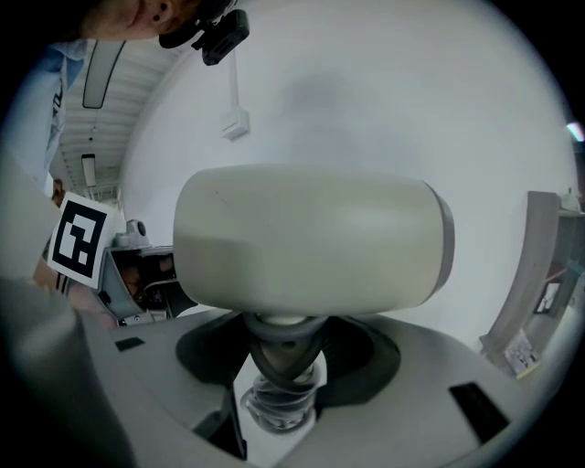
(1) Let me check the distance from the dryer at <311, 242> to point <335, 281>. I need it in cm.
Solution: They're about 1.7 centimeters apart.
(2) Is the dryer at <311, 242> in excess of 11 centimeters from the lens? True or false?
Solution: false
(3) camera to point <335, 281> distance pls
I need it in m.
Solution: 0.049 meters.
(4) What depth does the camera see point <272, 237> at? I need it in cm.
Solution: Depth: 4.8 centimeters.
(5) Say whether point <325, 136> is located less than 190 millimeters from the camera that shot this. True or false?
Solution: false
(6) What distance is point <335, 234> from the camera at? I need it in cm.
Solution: Point <335, 234> sits about 4.7 centimeters away.
